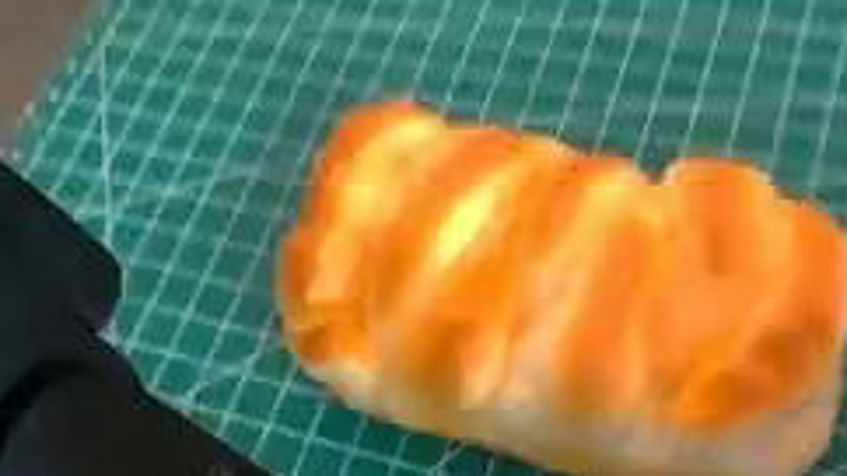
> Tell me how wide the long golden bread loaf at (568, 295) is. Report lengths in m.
0.058 meters
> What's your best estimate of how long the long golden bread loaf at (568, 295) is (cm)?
10.8 centimeters
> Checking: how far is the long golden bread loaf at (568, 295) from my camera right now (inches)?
9.6 inches
